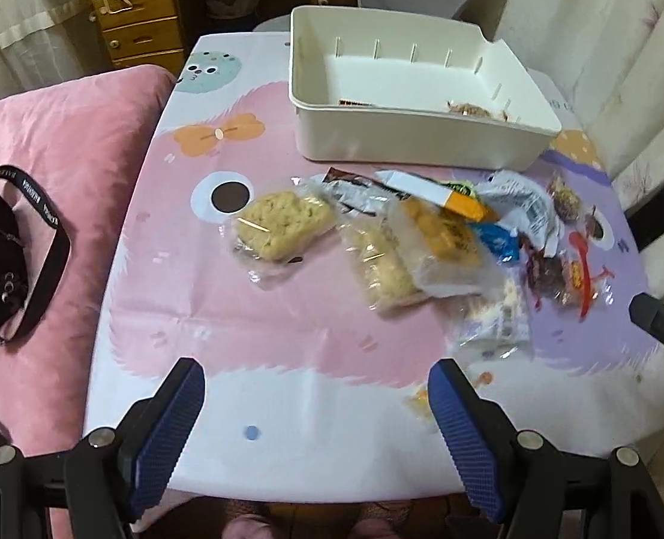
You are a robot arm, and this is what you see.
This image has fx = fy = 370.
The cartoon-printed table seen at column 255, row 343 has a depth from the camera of twelve inches.
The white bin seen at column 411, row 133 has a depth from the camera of fourteen inches.
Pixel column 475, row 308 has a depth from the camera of twelve inches.
